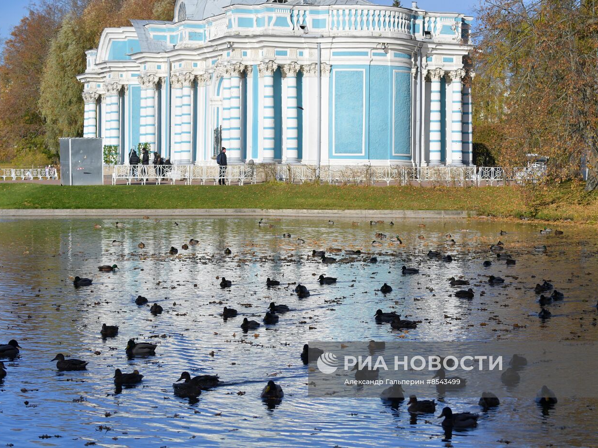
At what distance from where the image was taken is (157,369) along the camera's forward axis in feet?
36.2

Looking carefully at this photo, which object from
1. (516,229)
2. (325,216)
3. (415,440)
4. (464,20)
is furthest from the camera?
(464,20)

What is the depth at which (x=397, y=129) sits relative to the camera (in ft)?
170

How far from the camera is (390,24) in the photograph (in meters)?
51.7

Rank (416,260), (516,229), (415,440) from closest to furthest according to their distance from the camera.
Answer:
(415,440), (416,260), (516,229)

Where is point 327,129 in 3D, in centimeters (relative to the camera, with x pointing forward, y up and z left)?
(5186, 530, -158)

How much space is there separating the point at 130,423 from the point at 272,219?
2752 cm

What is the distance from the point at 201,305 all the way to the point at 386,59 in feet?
125

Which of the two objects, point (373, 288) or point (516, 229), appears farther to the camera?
point (516, 229)

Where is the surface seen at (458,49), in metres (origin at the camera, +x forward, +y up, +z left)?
(55.47, 10.54, -9.63)

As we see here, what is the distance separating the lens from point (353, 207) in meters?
38.9

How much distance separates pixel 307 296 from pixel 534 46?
77.5 feet

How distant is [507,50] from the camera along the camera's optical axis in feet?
128

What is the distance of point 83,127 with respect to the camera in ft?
263

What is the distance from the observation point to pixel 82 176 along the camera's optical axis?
46015 mm

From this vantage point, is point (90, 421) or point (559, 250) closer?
point (90, 421)

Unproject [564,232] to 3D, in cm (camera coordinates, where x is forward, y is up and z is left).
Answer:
(3029, -29, -873)

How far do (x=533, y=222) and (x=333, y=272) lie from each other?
1742cm

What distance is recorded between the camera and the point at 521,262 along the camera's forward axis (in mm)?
21309

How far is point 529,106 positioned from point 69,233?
18406mm

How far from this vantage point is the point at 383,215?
123ft

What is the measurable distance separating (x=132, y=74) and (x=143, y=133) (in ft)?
23.1

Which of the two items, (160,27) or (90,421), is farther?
(160,27)
